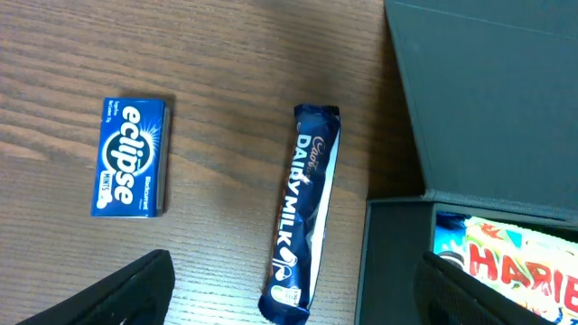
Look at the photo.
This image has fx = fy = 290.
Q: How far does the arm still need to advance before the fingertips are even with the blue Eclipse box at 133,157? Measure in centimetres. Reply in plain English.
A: The fingertips would draw level with the blue Eclipse box at 133,157 after a forward move of 9.5 cm.
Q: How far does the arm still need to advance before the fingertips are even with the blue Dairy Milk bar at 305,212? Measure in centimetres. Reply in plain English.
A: The fingertips would draw level with the blue Dairy Milk bar at 305,212 after a forward move of 8.5 cm.
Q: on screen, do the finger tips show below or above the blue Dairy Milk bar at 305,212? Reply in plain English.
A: The finger tips appear below the blue Dairy Milk bar at 305,212 in the shot.
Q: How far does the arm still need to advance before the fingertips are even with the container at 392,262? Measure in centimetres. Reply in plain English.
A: The fingertips would draw level with the container at 392,262 after a forward move of 6.0 cm.
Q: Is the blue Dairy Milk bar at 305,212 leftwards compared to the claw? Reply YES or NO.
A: NO
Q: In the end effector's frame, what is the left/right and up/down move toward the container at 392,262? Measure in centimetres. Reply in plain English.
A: The alignment correction needed for the container at 392,262 in the end effector's frame is 6.1 cm to the right and 5.7 cm down.
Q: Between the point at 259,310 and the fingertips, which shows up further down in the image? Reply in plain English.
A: The point at 259,310 is further down in the image.
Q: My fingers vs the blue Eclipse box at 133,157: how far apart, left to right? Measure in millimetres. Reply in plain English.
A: To be in line with the blue Eclipse box at 133,157, the fingertips should slide 99 mm to the left.
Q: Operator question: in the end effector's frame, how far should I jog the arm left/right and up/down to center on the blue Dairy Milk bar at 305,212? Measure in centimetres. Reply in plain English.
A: The sideways and vertical offset from the gripper's axis to the blue Dairy Milk bar at 305,212 is 1.0 cm to the right and 4.0 cm down.
